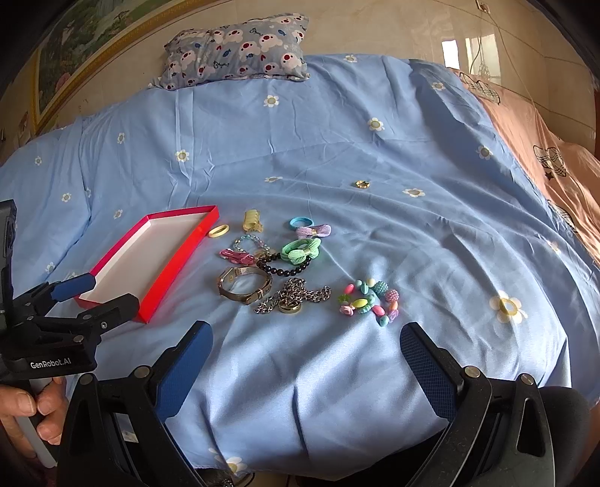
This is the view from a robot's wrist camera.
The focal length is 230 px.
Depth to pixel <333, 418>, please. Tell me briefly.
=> Somewhere near 0.143m.
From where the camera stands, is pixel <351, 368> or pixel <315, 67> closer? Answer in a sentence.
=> The nearer one is pixel <351, 368>.
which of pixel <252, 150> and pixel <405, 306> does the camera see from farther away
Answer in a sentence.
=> Pixel <252, 150> is the farther one.
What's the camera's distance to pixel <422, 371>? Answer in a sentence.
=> The depth is 0.080m.
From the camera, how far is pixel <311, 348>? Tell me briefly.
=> Approximately 0.180m.
